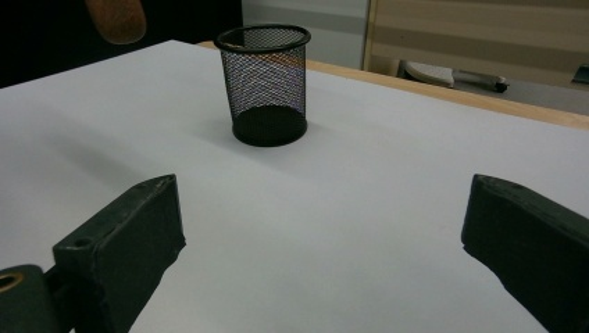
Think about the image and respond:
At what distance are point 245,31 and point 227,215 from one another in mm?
194

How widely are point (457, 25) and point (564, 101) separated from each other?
40.11 inches

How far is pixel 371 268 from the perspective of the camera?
0.20m

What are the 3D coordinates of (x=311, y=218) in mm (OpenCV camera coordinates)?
(14, 40, 231)

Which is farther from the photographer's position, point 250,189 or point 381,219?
point 250,189

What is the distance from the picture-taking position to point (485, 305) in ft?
0.57

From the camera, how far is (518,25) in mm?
1099

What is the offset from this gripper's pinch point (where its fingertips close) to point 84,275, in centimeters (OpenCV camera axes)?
(-4.8, 1.4, -5.6)

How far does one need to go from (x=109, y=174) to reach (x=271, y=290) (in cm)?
19.5

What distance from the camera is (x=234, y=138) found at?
0.32 metres

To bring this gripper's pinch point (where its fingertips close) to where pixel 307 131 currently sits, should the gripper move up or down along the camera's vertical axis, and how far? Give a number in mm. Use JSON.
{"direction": "up", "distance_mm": 45}

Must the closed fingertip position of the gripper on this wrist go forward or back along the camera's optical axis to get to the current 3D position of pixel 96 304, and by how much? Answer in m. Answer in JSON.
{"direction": "back", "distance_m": 0.055}

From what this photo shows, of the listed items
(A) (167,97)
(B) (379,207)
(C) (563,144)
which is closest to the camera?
(B) (379,207)

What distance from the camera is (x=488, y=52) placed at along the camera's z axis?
1.21m

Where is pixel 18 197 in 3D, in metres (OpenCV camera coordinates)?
(-0.232, 0.027, 0.253)

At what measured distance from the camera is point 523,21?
1.08 meters

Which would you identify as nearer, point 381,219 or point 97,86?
point 381,219

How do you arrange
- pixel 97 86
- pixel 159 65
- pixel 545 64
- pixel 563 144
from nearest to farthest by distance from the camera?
pixel 563 144, pixel 97 86, pixel 159 65, pixel 545 64

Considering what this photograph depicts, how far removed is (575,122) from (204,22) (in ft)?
4.28

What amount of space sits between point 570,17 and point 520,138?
1086mm

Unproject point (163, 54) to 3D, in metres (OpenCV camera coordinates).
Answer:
(-0.242, -0.206, 0.556)

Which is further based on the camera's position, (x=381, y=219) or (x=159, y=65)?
(x=159, y=65)

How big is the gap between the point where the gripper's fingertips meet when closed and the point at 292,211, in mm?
128

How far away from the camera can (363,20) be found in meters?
1.37

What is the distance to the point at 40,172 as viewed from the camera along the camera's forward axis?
280 millimetres

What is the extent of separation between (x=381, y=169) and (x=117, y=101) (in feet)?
1.15

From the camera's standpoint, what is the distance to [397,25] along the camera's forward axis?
133.8 centimetres
